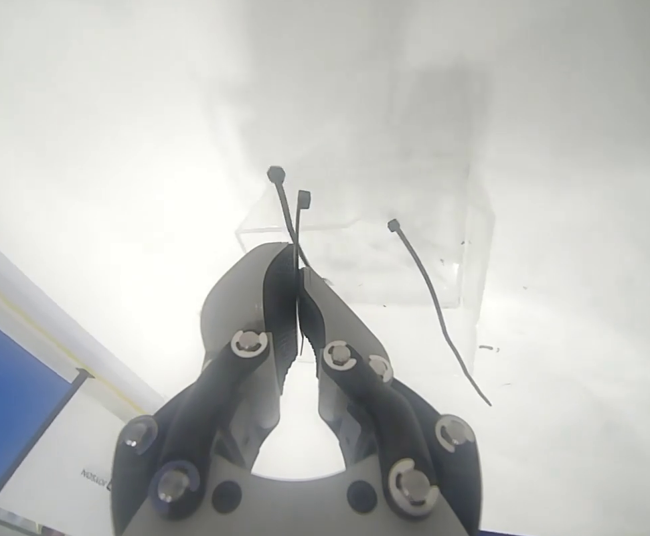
**Is it more than 300 millimetres from the camera to point (470,189)? Answer yes or no.**
no

**How far off is point (223,383) from whoever took this picture? Answer in a sentence.**
Point (223,383) sits about 74 millimetres away.

**Tell me how far into the scene point (356,395) sits, measured from the camera. Tell me briefly.**
Estimated at 75 millimetres.

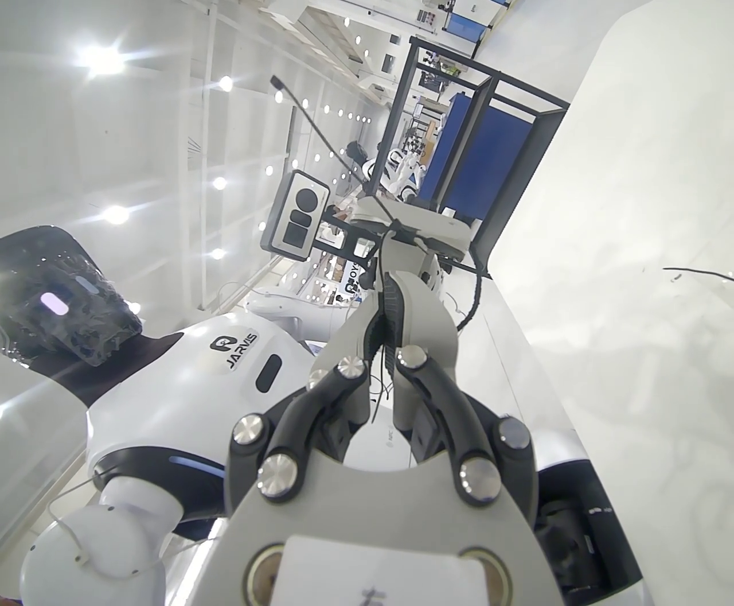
**Is it more than 300 millimetres from the camera to point (87,308)? Answer yes or no.**
yes

**How far off is point (378,114) from whoever took this picture? Answer in a sentence.**
Point (378,114) sits about 5924 millimetres away.

**Tell me how far into the scene point (555,293) sits, measured from the camera. Tell me briefly.**
Estimated at 448 millimetres.

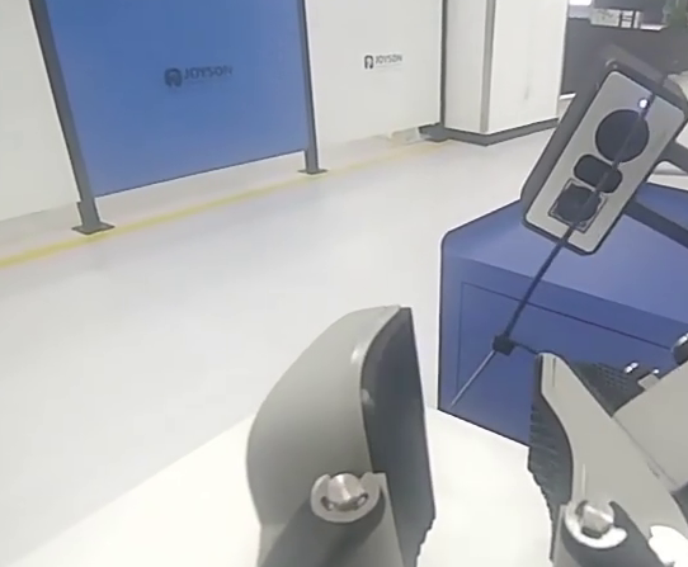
**Is it more than 2300 millimetres from the camera to point (123,94)? Answer yes or no.**
yes

**How far off is point (370,43) from whoever took this picture? Answer in a sentence.**
Point (370,43) sits about 4138 millimetres away.

**Tell me how far into the scene point (279,160) sits, measured from the camera. Tell me briefly.**
Estimated at 4170 millimetres.

